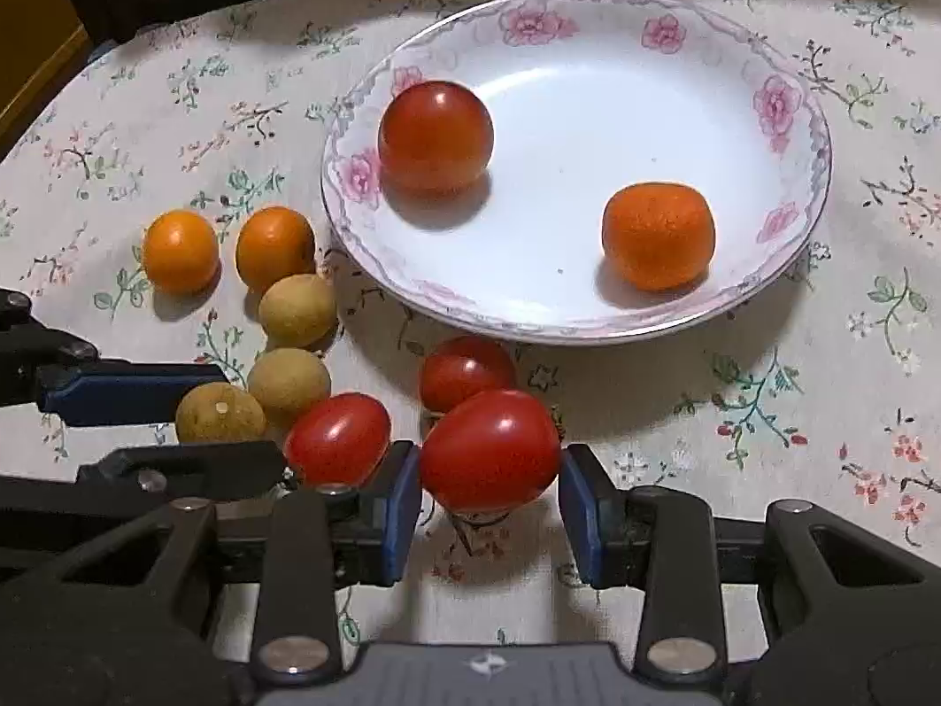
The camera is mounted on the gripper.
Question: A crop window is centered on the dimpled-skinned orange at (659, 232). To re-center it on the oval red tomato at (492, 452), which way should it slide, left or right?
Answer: left

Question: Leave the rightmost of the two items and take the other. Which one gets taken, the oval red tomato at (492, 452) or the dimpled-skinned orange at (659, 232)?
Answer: the oval red tomato

